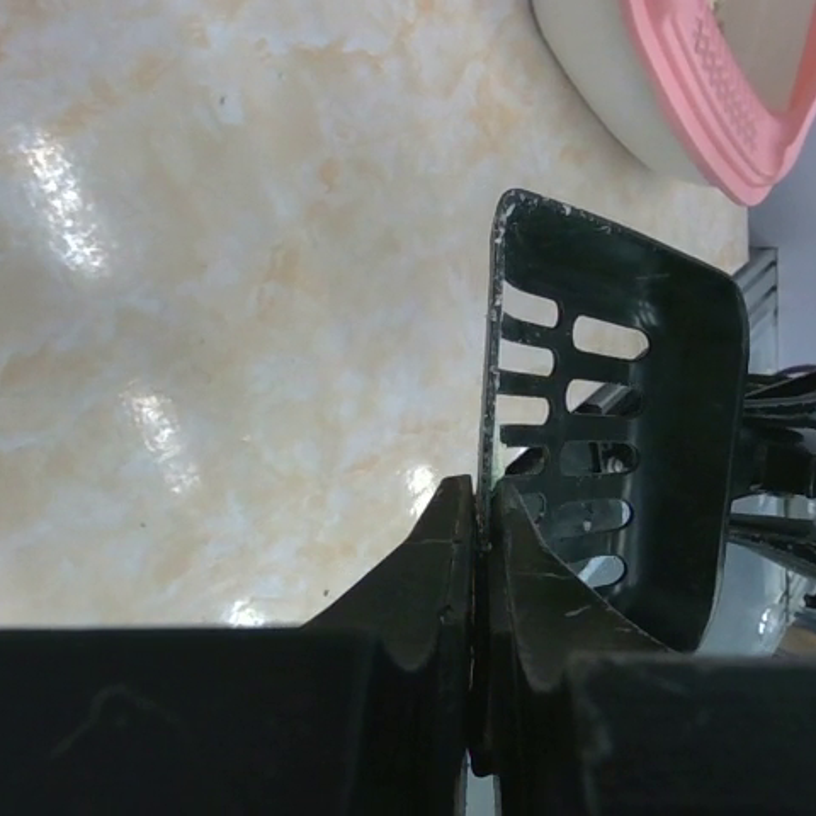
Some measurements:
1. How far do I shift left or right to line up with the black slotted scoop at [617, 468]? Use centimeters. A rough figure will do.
right: 4 centimeters
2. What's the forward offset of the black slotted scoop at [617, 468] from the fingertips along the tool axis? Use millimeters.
about 38 millimeters
